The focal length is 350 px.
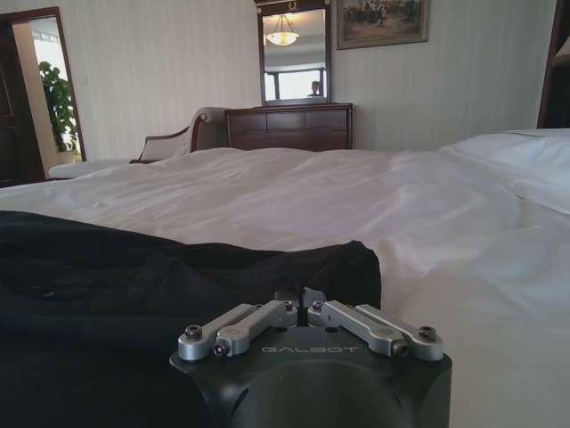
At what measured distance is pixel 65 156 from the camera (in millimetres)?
4961

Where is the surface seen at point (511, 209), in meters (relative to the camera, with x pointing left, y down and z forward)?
(-0.355, -0.012, 0.531)

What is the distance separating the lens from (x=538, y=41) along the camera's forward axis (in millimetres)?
2839

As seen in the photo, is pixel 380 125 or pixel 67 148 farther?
pixel 67 148

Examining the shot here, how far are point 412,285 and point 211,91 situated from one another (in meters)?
3.729

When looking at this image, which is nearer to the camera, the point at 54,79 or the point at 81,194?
the point at 81,194

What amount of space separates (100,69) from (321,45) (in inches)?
100.14

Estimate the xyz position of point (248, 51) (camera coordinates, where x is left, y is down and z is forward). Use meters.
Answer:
(0.330, -1.658, 3.457)

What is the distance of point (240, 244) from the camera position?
437 mm

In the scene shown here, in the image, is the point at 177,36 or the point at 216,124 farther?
the point at 177,36

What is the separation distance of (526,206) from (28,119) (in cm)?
546.9

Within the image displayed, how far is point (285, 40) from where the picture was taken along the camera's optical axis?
3309 millimetres

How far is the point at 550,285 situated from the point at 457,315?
0.308 feet

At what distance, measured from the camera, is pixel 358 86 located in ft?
10.808

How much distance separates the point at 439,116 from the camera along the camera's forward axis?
3.180 metres

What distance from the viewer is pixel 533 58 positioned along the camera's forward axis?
287.7 centimetres

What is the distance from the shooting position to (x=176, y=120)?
3854 millimetres
